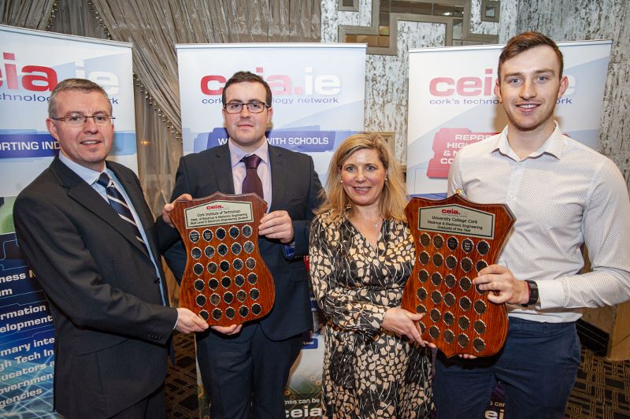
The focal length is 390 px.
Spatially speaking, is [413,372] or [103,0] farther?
[103,0]

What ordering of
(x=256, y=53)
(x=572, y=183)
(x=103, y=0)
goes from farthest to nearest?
(x=103, y=0), (x=256, y=53), (x=572, y=183)

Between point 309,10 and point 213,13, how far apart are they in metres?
1.05

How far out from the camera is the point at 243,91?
2197 mm

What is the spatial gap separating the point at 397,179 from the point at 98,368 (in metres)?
1.64

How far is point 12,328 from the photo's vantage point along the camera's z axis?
114 inches

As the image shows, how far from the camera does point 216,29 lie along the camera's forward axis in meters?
4.25

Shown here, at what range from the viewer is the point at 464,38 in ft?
15.3

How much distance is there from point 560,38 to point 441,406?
4334 mm

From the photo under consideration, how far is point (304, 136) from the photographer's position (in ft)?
10.5

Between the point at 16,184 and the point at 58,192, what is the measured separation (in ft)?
5.34

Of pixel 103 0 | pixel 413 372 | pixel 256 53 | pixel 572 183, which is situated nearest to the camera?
pixel 572 183

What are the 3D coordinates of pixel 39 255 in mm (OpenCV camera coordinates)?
(-1097, 184, 1564)

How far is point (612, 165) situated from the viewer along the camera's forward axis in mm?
1654

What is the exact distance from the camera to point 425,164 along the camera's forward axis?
3.44 metres

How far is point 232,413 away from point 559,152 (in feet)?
6.67

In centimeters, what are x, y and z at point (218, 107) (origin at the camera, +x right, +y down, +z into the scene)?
(-76, -81, 311)

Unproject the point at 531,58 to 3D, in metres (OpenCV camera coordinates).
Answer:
(0.89, -0.62, 1.62)

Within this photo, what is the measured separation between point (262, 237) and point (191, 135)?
147 centimetres

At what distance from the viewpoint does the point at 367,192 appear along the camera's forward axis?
1950 millimetres

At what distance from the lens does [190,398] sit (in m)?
3.35

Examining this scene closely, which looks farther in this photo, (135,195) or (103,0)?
(103,0)

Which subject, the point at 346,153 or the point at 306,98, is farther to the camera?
the point at 306,98
